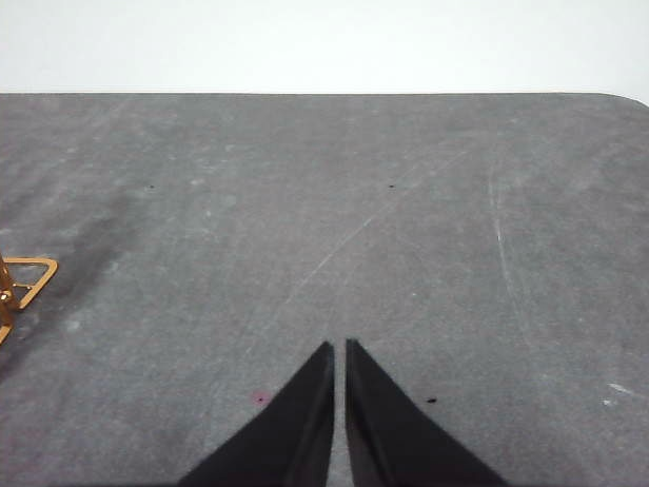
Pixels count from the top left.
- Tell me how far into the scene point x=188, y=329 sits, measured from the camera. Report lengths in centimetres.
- 29.5 cm
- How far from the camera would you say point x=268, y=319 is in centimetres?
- 30.1 cm
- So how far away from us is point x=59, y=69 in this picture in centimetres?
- 67.3 cm
